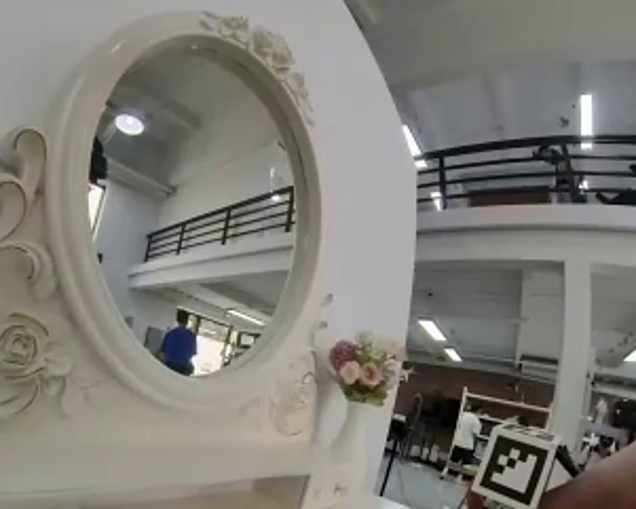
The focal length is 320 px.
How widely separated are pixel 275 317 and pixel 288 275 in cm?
10.2

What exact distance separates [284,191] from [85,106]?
44.8 cm

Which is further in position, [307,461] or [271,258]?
[271,258]

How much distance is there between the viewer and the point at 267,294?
62.5cm

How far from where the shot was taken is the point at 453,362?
5925 millimetres

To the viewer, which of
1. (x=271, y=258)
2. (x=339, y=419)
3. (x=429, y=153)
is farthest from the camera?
(x=429, y=153)

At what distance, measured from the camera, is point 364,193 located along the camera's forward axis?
3.217 ft

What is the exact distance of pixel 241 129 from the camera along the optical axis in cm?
62.4

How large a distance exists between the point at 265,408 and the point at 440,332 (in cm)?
533.7

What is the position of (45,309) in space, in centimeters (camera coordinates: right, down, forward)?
(-27.0, 3.9, 24.2)

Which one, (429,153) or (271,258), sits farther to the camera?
(429,153)

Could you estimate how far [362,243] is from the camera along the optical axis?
0.930m

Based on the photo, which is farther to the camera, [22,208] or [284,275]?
[284,275]

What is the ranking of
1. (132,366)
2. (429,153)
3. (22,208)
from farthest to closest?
1. (429,153)
2. (132,366)
3. (22,208)

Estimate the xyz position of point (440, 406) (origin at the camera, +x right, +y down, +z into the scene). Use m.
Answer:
(2.295, 2.454, 5.419)

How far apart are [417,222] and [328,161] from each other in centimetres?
293.5

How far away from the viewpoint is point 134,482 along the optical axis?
0.190m

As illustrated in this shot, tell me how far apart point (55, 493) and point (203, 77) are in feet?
2.115

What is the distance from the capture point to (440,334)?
536.2 centimetres

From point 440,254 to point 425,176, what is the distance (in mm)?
1088

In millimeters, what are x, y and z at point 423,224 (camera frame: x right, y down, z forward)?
(1053, -314, 3487)

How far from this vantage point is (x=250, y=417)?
19.34 inches

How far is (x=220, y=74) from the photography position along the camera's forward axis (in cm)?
58.7
